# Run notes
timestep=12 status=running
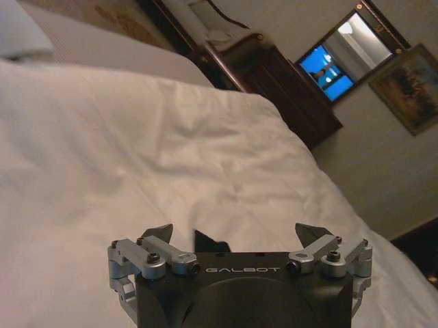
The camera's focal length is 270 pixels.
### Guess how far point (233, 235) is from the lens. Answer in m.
0.42 metres.

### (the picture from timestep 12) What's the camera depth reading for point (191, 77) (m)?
1.40 metres.

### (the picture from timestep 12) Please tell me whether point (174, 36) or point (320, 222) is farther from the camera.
Point (174, 36).

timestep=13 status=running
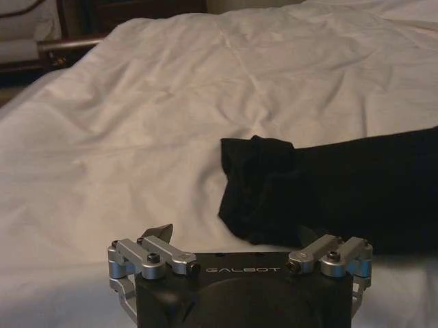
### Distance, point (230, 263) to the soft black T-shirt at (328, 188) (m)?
0.16 metres.

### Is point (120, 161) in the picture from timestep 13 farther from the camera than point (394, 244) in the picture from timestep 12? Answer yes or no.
No.

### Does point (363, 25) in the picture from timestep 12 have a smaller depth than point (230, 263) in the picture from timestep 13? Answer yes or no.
No.

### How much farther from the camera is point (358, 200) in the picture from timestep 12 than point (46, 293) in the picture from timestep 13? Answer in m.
3.20 metres.

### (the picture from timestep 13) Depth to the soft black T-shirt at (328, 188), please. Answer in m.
0.26 metres.

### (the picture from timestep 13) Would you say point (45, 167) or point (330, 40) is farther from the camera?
Point (330, 40).

